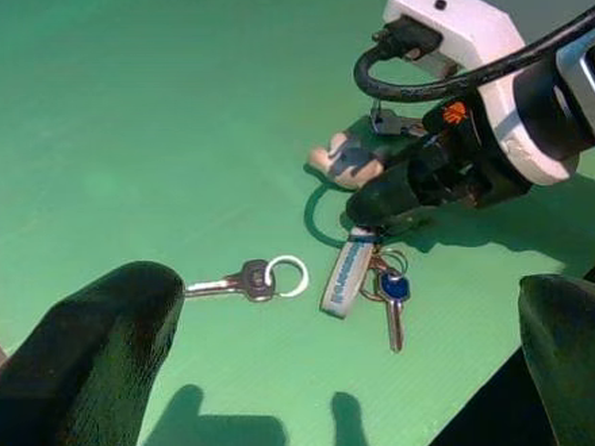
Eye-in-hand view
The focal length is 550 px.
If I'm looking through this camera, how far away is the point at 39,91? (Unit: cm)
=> 37.2cm
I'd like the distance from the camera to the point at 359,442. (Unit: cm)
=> 25.1cm
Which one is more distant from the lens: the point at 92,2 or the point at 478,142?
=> The point at 92,2
